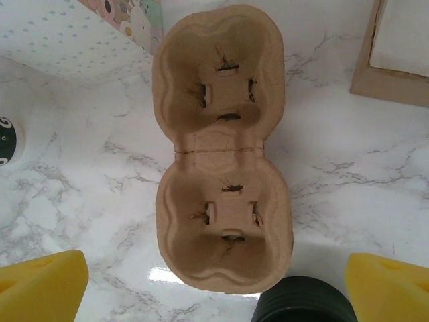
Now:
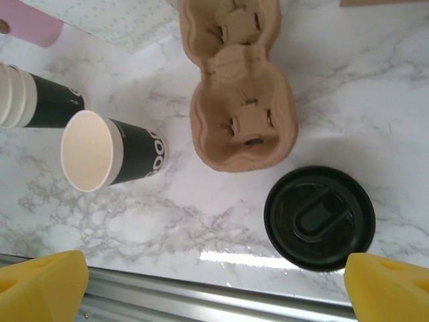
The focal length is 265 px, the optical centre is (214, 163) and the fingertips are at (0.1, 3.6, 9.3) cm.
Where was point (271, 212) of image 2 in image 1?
out of view
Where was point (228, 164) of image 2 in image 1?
[201, 280]
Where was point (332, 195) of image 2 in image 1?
out of view
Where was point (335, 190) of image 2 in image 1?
out of view
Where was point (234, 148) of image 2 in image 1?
[208, 245]
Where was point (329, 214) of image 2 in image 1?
out of view
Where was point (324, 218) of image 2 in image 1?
out of view
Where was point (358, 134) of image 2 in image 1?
[356, 248]
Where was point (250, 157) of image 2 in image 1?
[230, 277]
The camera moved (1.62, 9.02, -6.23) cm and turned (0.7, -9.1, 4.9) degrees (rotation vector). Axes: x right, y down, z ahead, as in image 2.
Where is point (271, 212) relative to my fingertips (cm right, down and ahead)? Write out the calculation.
Match in image 1: out of view, so can't triangulate
Depth: about 23.0 cm
Right of the camera = (x - centre x) * depth / focal length = (271 - 214) * 23.0 / 265 = 4.9 cm
Down from the camera = (y - centre y) * depth / focal length = (212 - 163) * 23.0 / 265 = 4.3 cm
Offset = (right, down, depth) - fingertips = (4.9, 4.3, 23.0) - (0.1, 3.6, 9.3) = (4.8, 0.7, 13.7) cm
Is that point where the fingertips would close? no
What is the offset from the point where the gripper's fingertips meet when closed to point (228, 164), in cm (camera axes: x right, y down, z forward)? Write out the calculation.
Match in image 1: (201, 280)
Lens distortion: small
Corrected for the turn = (201, 280) rotated by (-0.7, 9.1, -4.9) degrees = (254, 284)
Parallax in y = 284 - 164 = 120 px
Pixels from centre = 284 - 163 = 121 px
Depth = (focal length * move down - pixels from centre * move ahead) / parallax = (265 * 9.02 - 121 * (-6.23)) / 120 = (2390.3 - (-753.83)) / 120 = 3144.13 / 120 = 26.2 cm
Right of the camera = (x - centre x) * depth / focal length = (228 - 214) * 26.2 / 265 = 1.4 cm
Down from the camera = (y - centre y) * depth / focal length = (164 - 163) * 26.2 / 265 = 0.1 cm
Offset = (right, down, depth) - fingertips = (1.4, 0.1, 26.2) - (0.1, 3.6, 9.3) = (1.3, -3.5, 16.9) cm
Is that point where the fingertips would close? no
